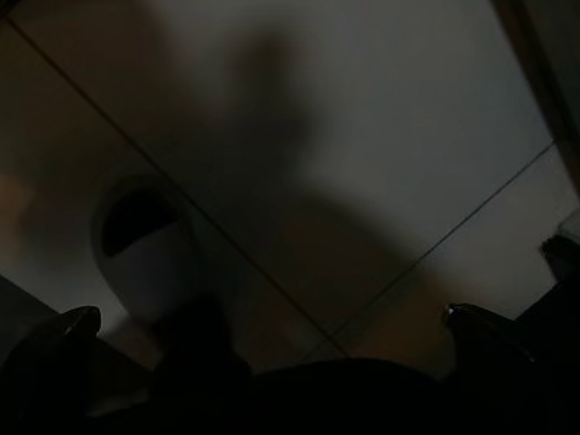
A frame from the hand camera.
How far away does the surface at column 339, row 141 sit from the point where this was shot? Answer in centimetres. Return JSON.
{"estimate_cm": 62.0}
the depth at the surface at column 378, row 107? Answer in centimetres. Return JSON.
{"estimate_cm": 62.2}
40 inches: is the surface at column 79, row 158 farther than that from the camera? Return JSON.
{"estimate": false}
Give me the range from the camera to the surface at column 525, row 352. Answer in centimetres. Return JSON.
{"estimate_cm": 9.4}
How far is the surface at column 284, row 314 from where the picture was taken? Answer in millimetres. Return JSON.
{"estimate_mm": 684}
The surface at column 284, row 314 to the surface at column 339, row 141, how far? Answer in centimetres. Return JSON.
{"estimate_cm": 20.8}
